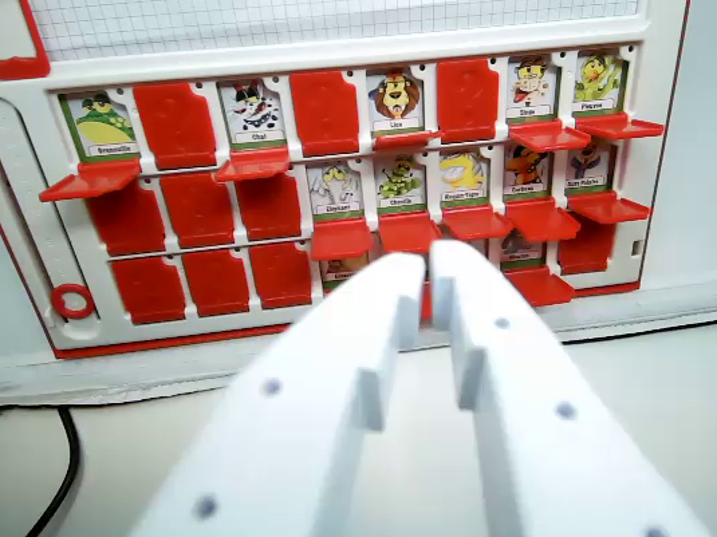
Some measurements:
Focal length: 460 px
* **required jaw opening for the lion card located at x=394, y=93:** 25 millimetres
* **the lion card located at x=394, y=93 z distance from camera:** 210 millimetres
